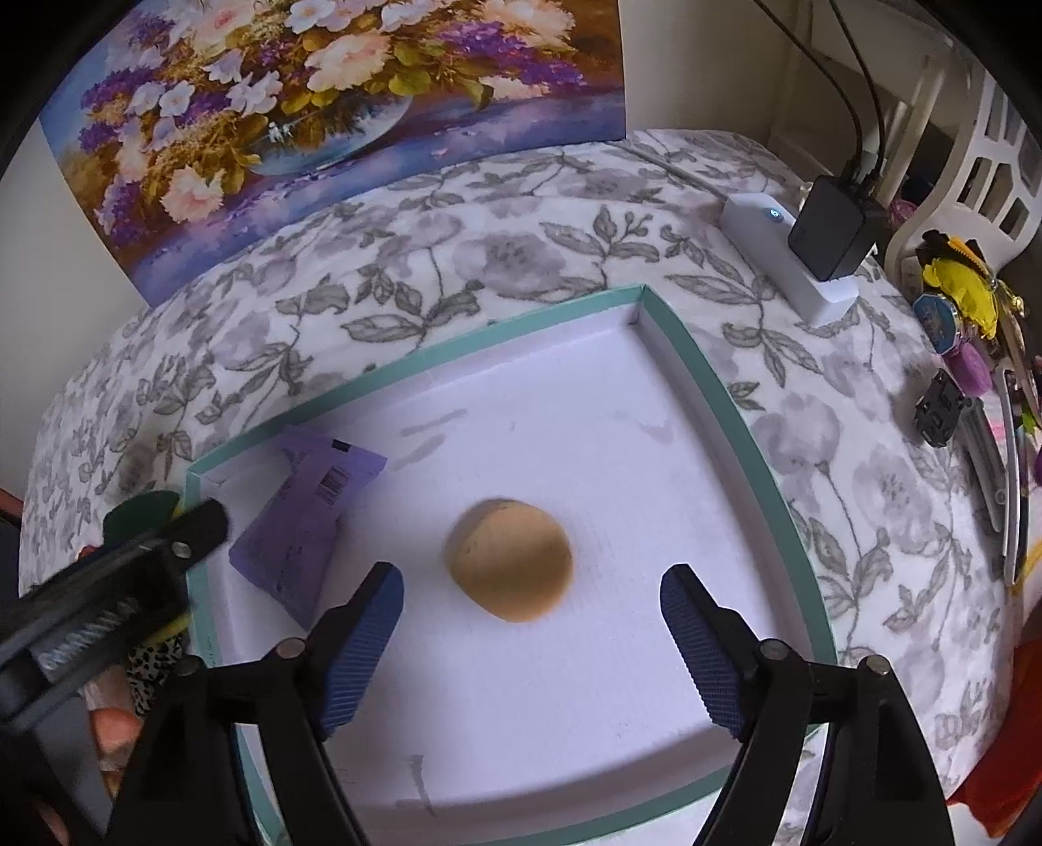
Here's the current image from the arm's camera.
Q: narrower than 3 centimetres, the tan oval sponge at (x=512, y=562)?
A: no
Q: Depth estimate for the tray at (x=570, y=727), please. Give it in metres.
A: 0.149 metres
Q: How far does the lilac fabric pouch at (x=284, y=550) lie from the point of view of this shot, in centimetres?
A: 16.2 centimetres
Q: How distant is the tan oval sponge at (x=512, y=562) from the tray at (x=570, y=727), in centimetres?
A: 8.2 centimetres
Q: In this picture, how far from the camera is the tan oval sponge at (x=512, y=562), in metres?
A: 0.161 metres
